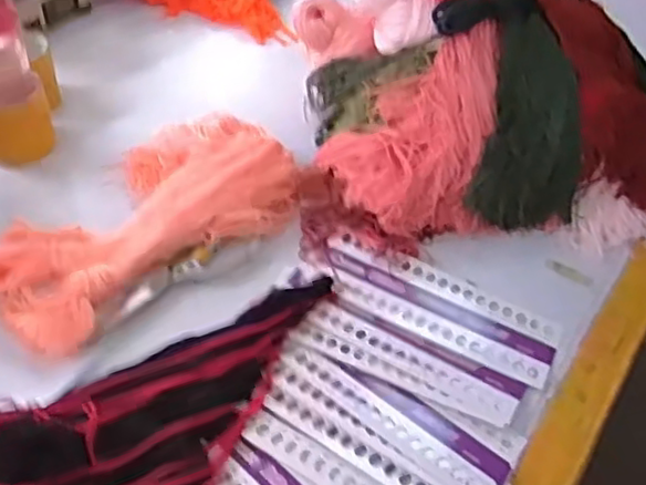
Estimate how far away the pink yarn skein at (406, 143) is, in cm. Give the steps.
Edge pixels: (440, 40), (440, 236)
Actual span ≈ 20.6 cm
Apparent span = 236 - 40 = 196 px
Focal length ≈ 710 px
Distance from the camera = focal length * actual span / apparent span = 710 * 20.6 / 196 = 74.6 cm
